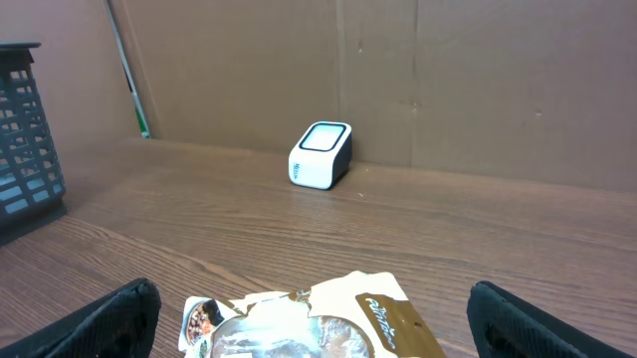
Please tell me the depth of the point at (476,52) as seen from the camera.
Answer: About 51.2 centimeters.
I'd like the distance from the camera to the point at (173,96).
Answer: It's about 90.5 centimeters away.
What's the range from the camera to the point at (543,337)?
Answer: Somewhere near 6.4 centimeters.
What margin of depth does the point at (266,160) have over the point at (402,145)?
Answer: It's 10.1 centimeters deeper.
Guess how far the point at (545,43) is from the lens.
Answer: Estimated at 46.8 centimeters.
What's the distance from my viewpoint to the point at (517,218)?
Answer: 44.7 centimeters from the camera.
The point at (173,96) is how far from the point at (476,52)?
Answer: Approximately 76.6 centimeters.
